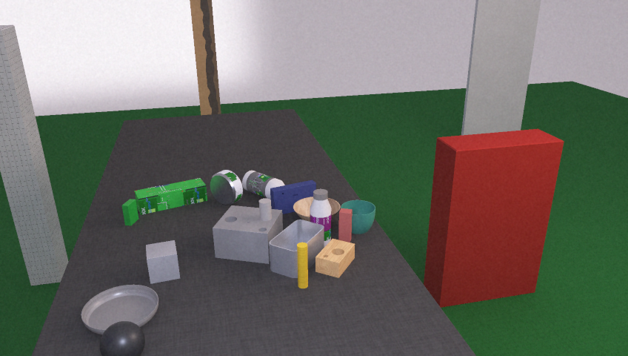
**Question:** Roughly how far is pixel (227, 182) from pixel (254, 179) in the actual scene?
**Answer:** Around 9 cm

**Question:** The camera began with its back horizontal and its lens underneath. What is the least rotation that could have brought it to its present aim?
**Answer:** Around 67°

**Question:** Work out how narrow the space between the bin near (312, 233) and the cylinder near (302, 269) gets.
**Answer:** Around 2 cm

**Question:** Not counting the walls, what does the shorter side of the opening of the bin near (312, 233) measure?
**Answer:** Around 6 cm

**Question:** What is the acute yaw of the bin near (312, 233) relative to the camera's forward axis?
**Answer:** Around 29°

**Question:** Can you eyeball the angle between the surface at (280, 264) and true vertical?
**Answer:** Around 0°

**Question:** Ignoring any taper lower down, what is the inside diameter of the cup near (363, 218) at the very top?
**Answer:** Around 7 cm

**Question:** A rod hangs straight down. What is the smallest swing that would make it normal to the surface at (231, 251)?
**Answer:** Around 90°

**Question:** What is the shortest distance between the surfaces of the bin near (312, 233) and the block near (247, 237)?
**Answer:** Around 1 cm

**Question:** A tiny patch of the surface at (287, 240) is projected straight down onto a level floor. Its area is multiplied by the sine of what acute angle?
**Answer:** Around 0°

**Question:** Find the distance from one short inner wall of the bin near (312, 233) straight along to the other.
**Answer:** Around 11 cm

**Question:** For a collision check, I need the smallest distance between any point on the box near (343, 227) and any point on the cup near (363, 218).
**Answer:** Around 1 cm

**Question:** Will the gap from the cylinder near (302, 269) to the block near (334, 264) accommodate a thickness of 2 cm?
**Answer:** Yes

